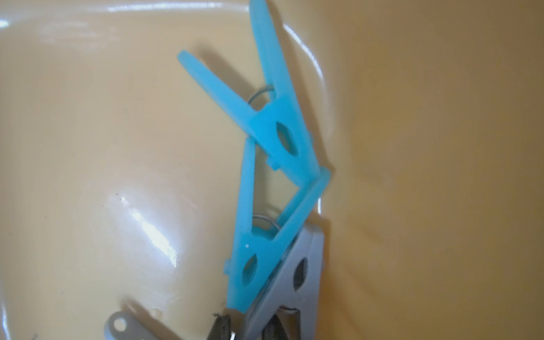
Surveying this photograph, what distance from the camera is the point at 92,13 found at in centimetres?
7.5

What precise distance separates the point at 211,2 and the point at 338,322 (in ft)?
0.40

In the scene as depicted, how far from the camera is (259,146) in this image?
0.09 meters

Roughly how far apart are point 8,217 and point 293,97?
11.3 cm

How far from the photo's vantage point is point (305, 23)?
8.7 centimetres

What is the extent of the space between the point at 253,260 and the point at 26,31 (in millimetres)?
108

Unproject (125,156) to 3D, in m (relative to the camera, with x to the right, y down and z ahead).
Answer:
(-0.054, -0.005, 0.081)

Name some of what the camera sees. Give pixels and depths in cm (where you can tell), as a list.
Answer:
- grey clothespin (298, 276): 8.7 cm
- box wall (428, 186)

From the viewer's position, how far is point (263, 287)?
0.09 meters

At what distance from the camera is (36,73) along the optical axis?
0.08m

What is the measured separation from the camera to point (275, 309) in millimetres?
83

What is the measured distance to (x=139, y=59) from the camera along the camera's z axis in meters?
0.08

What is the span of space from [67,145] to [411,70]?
0.12 m

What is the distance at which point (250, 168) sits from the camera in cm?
8.2

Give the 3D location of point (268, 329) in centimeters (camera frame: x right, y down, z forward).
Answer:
(-0.2, 5.3, 8.0)
